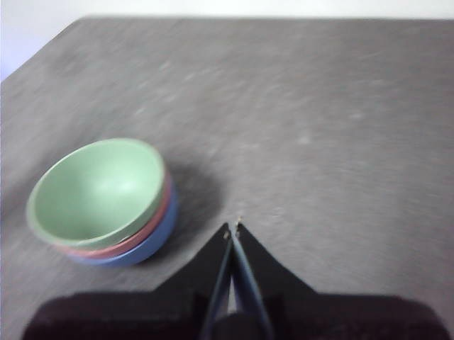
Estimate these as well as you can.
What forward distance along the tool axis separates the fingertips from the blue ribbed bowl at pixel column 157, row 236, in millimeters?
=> 207
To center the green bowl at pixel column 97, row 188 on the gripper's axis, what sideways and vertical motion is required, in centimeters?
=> left 18.3, down 11.0
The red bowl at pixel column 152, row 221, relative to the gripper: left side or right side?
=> left
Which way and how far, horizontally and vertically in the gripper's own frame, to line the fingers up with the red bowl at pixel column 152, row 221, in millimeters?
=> left 88, down 111
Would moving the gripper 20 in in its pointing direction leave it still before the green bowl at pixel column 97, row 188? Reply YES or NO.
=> NO
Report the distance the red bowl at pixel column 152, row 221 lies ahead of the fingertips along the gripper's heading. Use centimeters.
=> 19.6
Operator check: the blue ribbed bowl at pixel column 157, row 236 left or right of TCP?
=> left
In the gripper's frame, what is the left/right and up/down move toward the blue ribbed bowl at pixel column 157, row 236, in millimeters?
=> left 88, down 139
